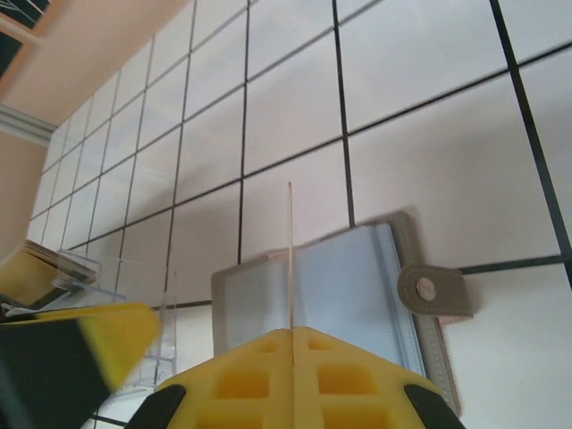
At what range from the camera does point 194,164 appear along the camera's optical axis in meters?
0.351

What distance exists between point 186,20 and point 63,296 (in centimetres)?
37.0

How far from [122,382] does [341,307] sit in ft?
0.373

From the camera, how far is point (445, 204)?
0.603 ft

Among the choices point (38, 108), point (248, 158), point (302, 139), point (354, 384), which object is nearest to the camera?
point (354, 384)

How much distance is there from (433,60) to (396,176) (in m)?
0.075

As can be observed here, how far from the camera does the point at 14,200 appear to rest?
0.716 metres

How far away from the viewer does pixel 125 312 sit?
6.41 inches

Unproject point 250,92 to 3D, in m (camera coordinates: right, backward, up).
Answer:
(-0.032, -0.322, 0.115)

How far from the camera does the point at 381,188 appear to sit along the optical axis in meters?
0.211

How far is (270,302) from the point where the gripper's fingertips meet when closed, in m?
0.140

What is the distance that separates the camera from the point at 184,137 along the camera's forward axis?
379 millimetres

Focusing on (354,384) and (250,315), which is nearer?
(354,384)

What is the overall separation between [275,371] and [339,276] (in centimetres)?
14.3

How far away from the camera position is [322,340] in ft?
0.267

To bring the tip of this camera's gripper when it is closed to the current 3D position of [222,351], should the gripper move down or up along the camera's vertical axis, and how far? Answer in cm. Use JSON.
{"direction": "down", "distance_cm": 6.0}

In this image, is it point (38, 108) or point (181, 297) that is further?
point (38, 108)

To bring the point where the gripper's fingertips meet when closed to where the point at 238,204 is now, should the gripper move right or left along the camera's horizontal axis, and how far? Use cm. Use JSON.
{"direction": "left", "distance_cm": 4.1}

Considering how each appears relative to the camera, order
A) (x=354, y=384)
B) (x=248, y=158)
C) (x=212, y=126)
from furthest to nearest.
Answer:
1. (x=212, y=126)
2. (x=248, y=158)
3. (x=354, y=384)

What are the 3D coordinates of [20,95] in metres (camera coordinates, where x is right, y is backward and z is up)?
(-0.519, -0.683, 0.241)

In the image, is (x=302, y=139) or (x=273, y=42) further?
(x=273, y=42)

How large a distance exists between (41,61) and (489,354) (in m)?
0.756

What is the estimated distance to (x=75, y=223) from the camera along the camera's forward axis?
0.523 m

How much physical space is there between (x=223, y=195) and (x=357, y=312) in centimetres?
16.5

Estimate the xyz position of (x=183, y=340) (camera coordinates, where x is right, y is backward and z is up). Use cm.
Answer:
(-8.5, -29.1, -10.2)

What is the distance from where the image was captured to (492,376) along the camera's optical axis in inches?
5.97

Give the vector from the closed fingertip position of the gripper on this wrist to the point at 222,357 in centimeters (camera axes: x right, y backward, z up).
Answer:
(-1.5, 1.9, 0.5)
